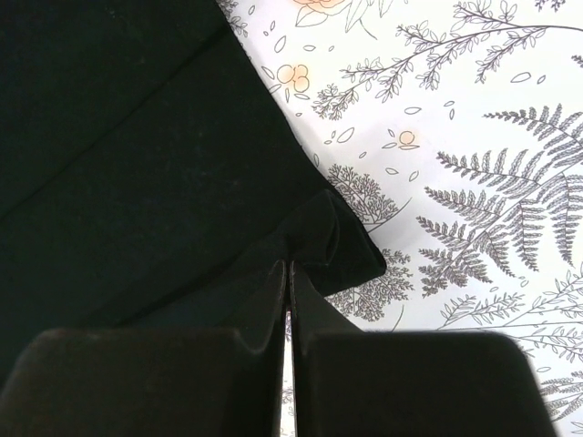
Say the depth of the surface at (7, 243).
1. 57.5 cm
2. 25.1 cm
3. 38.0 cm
2
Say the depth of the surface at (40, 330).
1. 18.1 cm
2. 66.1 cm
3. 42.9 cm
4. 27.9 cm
4
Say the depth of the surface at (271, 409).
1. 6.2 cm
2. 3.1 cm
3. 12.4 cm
1
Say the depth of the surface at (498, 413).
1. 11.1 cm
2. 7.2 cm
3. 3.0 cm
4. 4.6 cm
3
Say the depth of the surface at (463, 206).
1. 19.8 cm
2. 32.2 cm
1
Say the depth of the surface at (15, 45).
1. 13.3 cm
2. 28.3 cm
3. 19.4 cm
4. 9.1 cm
3
